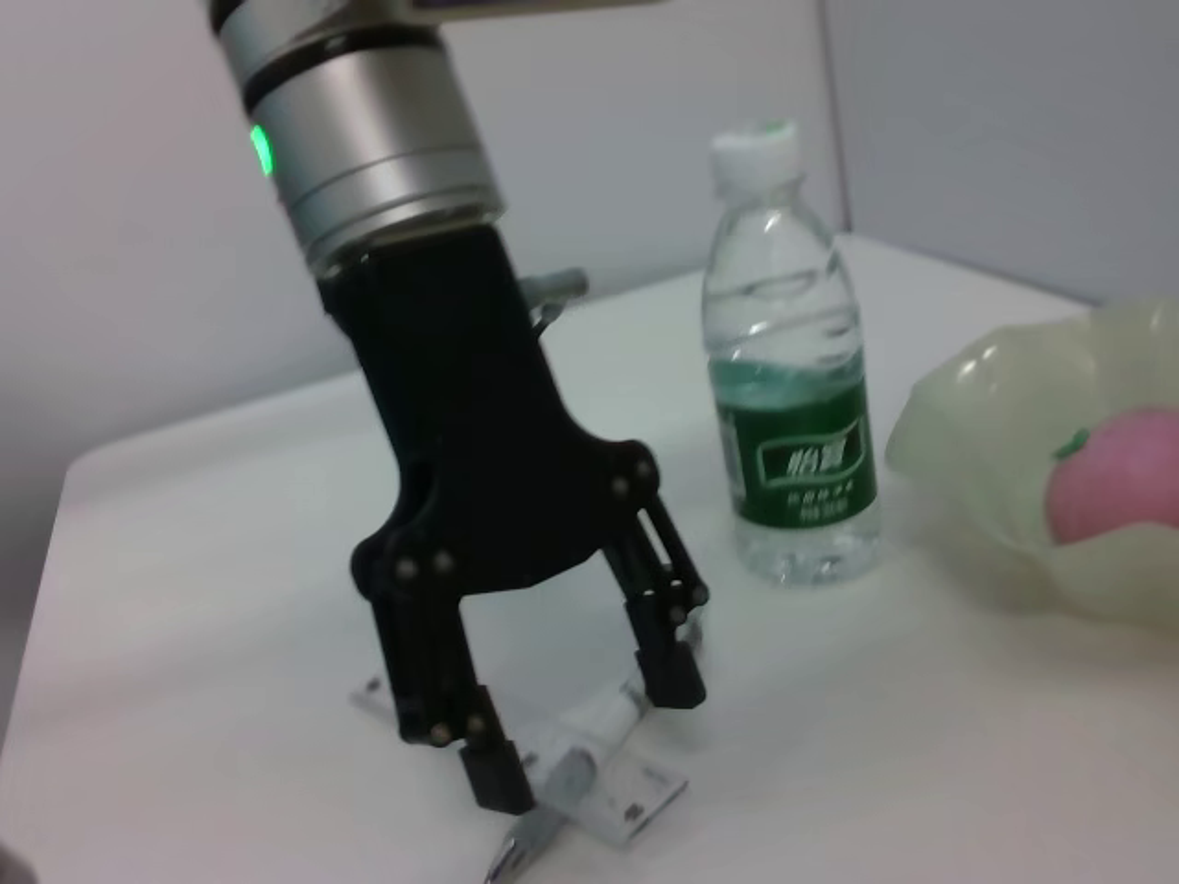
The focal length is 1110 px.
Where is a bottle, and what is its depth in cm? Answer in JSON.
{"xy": [793, 422], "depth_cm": 41.1}
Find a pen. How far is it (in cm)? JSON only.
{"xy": [540, 833], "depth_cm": 34.5}
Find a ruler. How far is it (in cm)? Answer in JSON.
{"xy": [619, 794], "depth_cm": 35.4}
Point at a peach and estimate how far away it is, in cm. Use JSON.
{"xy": [1120, 483], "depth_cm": 38.3}
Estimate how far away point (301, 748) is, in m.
0.41
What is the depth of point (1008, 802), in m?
0.33
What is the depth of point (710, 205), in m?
0.85
